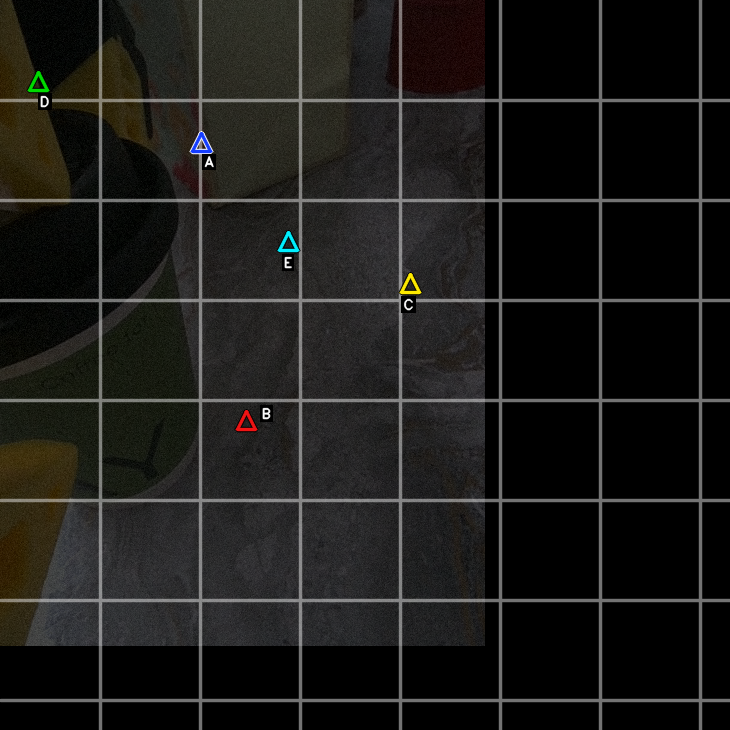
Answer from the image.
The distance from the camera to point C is 23.5cm.
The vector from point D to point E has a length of 14.9cm.
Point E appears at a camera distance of 27.2cm.
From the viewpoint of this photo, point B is 19.3cm away.
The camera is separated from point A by 27.4cm.
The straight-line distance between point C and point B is 11.0cm.
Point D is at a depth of 18.5cm.
